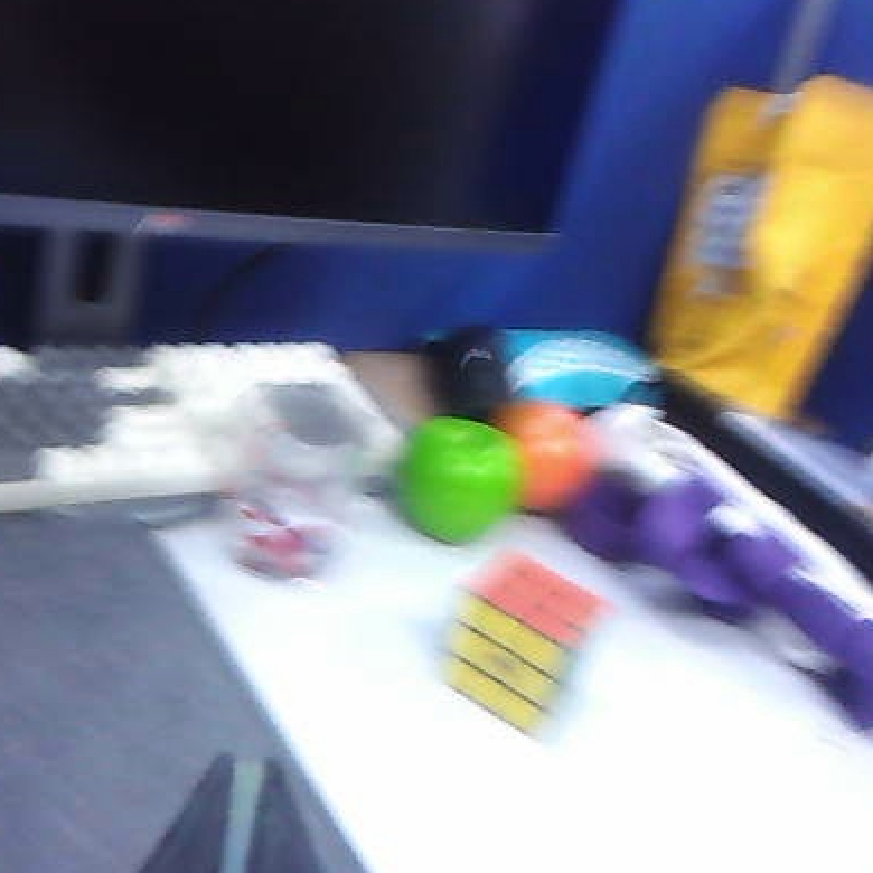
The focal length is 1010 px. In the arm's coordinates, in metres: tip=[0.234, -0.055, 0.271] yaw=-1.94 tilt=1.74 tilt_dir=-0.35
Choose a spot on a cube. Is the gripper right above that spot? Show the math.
Cube: pixel (522, 643)
Spot straight below the gripper: below the image
Error right in the image: about 0.128 m
Error up in the image: about 0.352 m
Image right, in the arm's axes = (cos(yaw), sin(yaw)) = (cos(-1.94), sin(-1.94)) = (-0.361, -0.933)
Image up, in the arm's axes = (-sin(yaw), cos(yaw)) = (0.933, -0.361)
Move = error right * image right + error up * image up = 0.128 * (-0.361, -0.933) + 0.352 * (0.933, -0.361) = (0.282, -0.246) m
Target = tip + move = (0.234, -0.055) + (0.282, -0.246) = (0.516, -0.301) m
Length of the move = sqrt(0.282^2 + (-0.246)^2) = 0.374 m
Lined up (within 0.02 m)? 0.374 >= 0.02, so no
